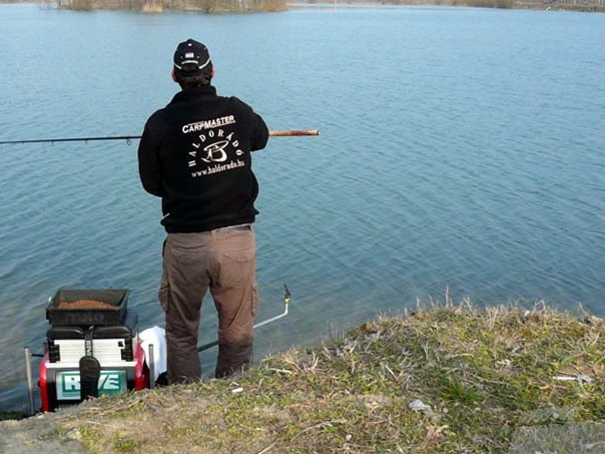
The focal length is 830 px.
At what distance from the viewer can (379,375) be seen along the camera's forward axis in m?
4.27

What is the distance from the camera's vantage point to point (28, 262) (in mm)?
10491

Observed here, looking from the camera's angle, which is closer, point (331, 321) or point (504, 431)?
point (504, 431)

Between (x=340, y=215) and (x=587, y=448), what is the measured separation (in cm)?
946

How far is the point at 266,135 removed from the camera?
15.7 ft

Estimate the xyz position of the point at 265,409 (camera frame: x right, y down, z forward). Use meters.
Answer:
(-0.17, 0.86, 3.94)

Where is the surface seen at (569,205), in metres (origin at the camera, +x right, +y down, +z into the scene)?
(4.24, -0.34, 13.72)

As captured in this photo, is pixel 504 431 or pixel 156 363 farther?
pixel 156 363

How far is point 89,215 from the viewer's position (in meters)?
12.5

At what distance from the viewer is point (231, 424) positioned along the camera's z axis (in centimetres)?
382

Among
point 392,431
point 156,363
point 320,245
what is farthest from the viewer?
point 320,245

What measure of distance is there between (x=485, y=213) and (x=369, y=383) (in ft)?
31.2

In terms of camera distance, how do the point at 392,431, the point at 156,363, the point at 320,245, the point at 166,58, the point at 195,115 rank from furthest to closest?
1. the point at 166,58
2. the point at 320,245
3. the point at 156,363
4. the point at 195,115
5. the point at 392,431

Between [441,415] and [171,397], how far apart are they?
4.33ft

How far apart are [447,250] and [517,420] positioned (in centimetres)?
788

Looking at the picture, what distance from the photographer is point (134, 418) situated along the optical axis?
3.90 meters

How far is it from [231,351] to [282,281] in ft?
17.2

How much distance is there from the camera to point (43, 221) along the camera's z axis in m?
12.2

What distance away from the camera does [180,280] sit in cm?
472

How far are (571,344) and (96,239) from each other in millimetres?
8070

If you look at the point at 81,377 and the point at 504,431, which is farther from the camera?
the point at 81,377

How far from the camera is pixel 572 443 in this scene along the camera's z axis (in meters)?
3.65

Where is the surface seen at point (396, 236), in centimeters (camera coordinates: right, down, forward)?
(134, 13, 1216)
